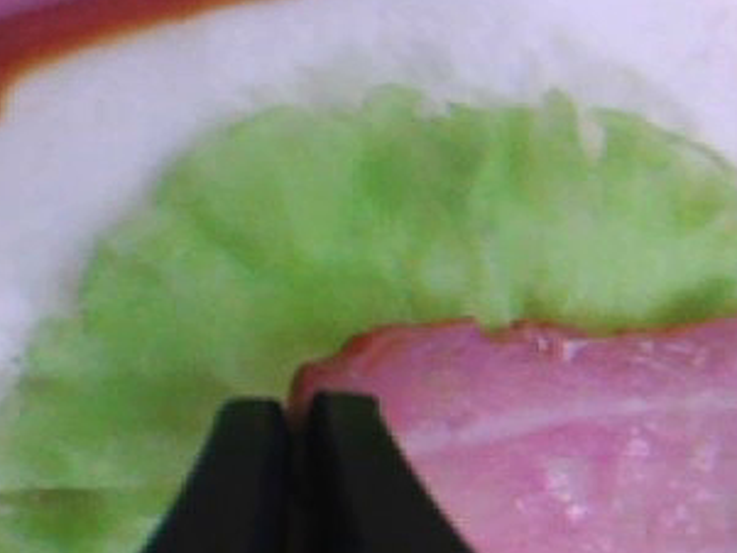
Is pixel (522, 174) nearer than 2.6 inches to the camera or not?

No.

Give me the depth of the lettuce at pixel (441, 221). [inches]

Approx. 5.6 inches.

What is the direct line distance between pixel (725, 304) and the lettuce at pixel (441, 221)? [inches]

Approx. 1.5 inches.

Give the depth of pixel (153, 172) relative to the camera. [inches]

Approx. 5.3 inches.

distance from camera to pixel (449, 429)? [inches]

Approx. 5.6 inches.

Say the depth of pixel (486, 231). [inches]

Approx. 5.6 inches.

